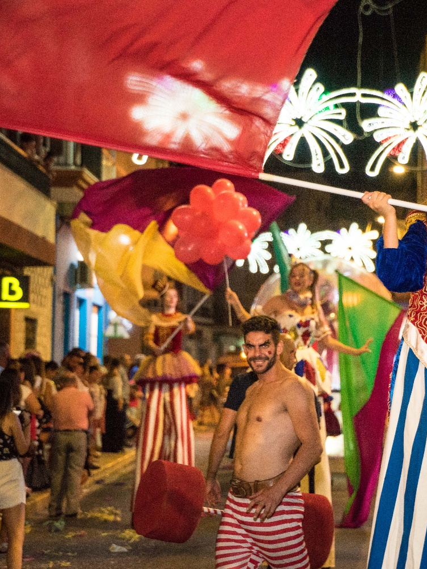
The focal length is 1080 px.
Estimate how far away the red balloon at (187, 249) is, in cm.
1195.3
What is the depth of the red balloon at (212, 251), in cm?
1178.9
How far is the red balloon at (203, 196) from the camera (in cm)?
1172.7
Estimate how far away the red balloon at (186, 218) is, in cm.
1181.2
